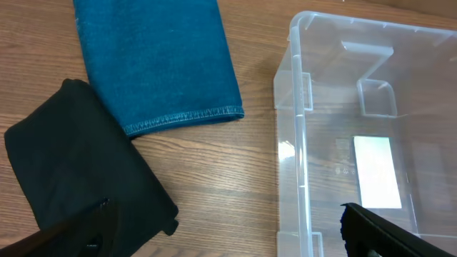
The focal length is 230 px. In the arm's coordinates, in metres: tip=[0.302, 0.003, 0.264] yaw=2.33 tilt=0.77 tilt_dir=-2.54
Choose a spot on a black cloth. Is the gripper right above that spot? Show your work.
Black cloth: pixel (80, 165)
Spot straight below the gripper: (202, 203)
Gap right in the picture ≈ -0.160 m
Gap up in the picture ≈ 0.047 m
Picture right, in the arm's axes = (cos(yaw), sin(yaw)) = (cos(2.33), sin(2.33)) = (-0.688, 0.725)
Picture up, in the arm's axes = (-sin(yaw), cos(yaw)) = (-0.725, -0.688)
Move = gap right * picture right + gap up * picture up = -0.160 * (-0.688, 0.725) + 0.047 * (-0.725, -0.688) = (0.076, -0.148) m
Goal = tip + move = (0.302, 0.003) + (0.076, -0.148) = (0.378, -0.145) m
Distance to move = sqrt(0.076^2 + (-0.148)^2) = 0.166 m
Lined up (within 0.02 m)? 0.166 >= 0.02, so no
